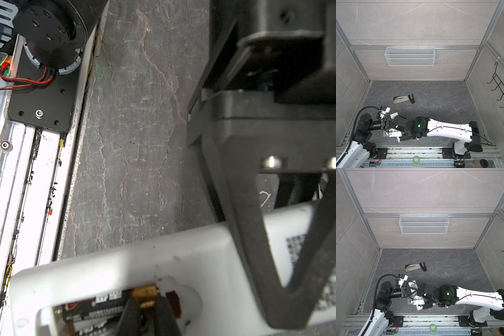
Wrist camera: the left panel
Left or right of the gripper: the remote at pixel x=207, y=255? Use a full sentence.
The remote at pixel x=207, y=255 lies to the gripper's right.

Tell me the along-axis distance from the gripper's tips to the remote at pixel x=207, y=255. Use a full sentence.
Projected onto the approach axis, the distance from the fingertips to the remote at pixel x=207, y=255 comes to 1.1 centimeters.

